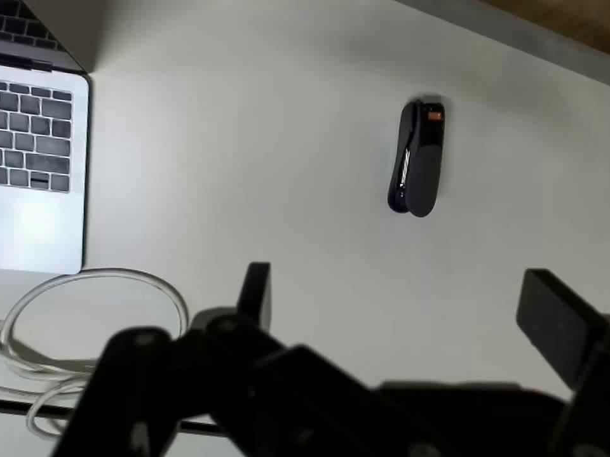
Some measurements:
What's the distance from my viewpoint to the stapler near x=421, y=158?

507 millimeters

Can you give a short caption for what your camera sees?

A black gripper hovers over a pale tabletop with a black stapler, part of a laptop and a coiled cable.

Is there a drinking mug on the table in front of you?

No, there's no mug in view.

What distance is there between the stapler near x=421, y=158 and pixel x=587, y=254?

326 millimeters

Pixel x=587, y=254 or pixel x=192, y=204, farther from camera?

pixel x=587, y=254

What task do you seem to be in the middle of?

Possibly reaching for the stapler.

